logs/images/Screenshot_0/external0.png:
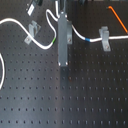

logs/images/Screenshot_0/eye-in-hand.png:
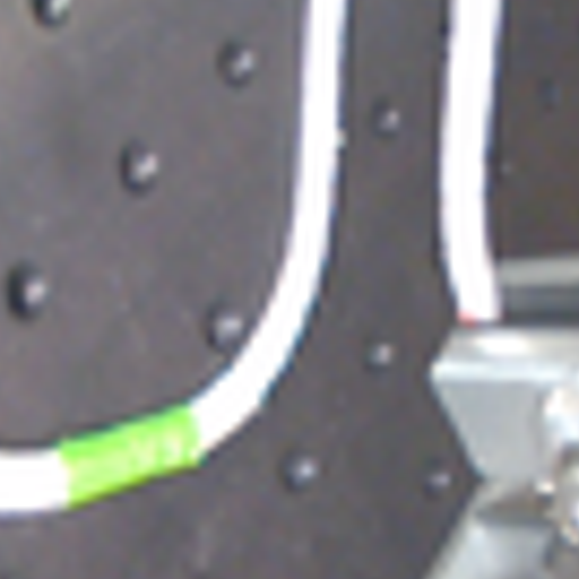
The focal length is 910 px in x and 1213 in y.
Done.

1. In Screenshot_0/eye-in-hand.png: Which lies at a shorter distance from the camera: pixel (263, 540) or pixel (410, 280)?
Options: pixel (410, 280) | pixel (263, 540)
pixel (263, 540)
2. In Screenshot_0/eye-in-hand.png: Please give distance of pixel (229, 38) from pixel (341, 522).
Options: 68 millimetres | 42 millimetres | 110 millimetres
68 millimetres
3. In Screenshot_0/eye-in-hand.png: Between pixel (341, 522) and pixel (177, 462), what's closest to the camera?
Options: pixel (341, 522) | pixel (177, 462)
pixel (177, 462)
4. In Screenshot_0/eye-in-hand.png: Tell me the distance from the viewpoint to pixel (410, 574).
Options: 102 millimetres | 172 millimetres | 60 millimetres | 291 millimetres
172 millimetres
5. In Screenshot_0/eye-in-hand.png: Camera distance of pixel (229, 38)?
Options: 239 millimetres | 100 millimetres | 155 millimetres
155 millimetres
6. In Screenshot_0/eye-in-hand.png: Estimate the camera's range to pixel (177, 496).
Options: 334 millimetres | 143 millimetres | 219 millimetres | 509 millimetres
143 millimetres
